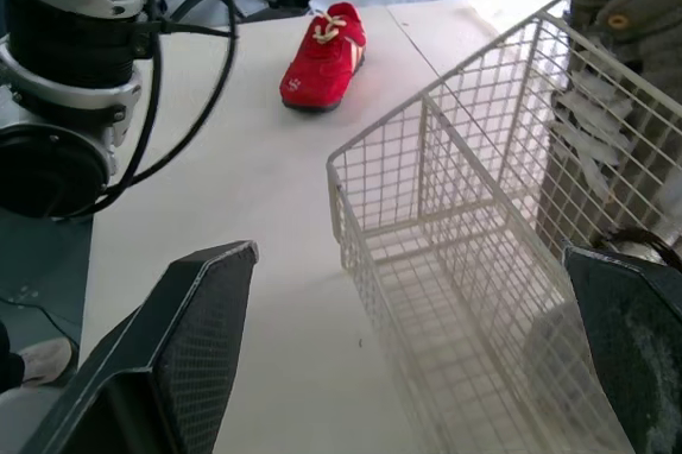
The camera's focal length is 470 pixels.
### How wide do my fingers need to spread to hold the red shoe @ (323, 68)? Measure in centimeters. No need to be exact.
7 cm

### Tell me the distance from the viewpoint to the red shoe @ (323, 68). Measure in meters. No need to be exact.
0.50 m

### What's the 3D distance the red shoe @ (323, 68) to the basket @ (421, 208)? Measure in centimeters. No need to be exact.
24 cm

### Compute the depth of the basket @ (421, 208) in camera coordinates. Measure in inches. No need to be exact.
14 in

